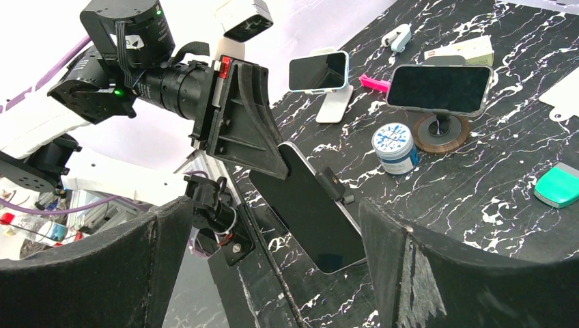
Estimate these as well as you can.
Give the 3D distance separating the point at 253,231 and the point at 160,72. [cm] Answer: About 39.0 cm apart.
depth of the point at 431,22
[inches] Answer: Roughly 27.3 in.
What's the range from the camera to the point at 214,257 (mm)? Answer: Somewhere near 634 mm.
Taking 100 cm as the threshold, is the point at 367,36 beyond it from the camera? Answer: No
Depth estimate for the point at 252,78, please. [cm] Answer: 29.7 cm or so.
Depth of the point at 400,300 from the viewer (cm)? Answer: It's roughly 9.5 cm from the lens.
